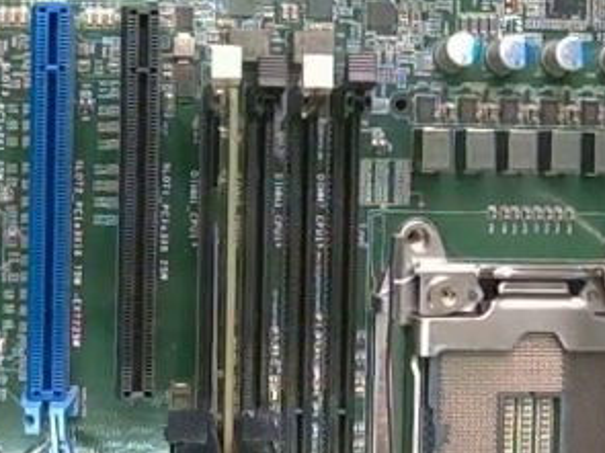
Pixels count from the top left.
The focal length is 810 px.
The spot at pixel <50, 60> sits 6.9 in from the camera.
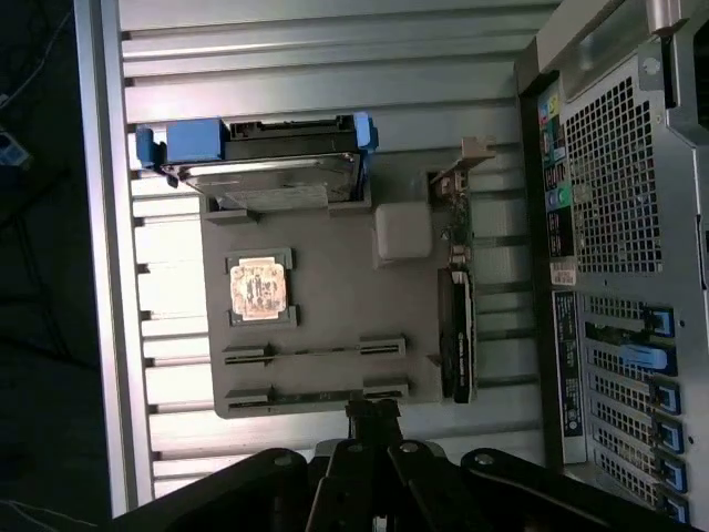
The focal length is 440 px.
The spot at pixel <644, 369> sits 10.9 in from the camera.
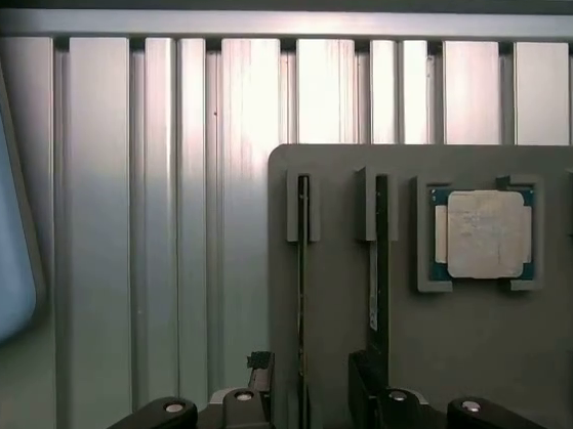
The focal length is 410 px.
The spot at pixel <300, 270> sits 7.7 in from the camera.
